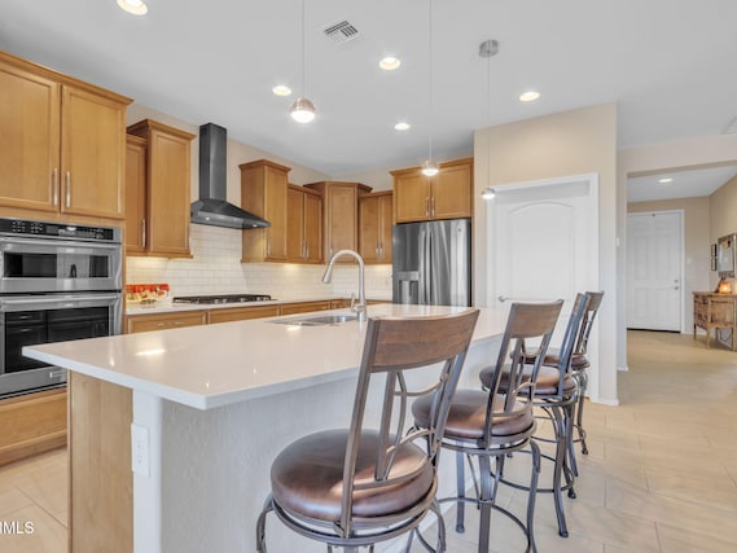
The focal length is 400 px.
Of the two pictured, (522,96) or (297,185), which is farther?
(297,185)

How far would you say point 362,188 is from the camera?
18.3 feet

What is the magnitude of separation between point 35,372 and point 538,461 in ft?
9.38

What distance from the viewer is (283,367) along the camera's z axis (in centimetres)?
102

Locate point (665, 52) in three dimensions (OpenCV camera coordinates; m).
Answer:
(2.08, -1.58, 2.89)

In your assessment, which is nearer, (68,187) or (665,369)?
(68,187)

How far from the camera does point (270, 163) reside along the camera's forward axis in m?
4.52

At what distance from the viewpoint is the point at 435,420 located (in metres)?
1.07

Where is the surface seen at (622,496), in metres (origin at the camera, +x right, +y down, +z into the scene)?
(1.33, 1.15, 2.15)

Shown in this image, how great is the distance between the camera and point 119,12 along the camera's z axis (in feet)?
7.63

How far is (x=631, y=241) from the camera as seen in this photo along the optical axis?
8.43 meters

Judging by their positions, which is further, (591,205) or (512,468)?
(591,205)

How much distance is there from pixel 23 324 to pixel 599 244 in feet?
14.5

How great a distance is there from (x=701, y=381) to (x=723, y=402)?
0.80 metres

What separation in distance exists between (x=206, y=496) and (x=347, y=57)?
283 centimetres

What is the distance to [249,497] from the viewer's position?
46.9 inches

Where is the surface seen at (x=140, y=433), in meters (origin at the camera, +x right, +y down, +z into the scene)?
(-0.57, 0.39, 0.98)

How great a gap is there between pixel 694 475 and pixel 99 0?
14.3 feet

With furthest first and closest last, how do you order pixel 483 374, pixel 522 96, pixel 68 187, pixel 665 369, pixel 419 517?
pixel 665 369 → pixel 522 96 → pixel 68 187 → pixel 483 374 → pixel 419 517

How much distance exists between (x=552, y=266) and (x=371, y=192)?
2675 mm

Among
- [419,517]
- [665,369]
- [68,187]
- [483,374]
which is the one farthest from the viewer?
[665,369]

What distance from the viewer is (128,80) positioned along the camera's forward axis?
3.14 metres

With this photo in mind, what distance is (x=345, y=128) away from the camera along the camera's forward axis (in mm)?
4294
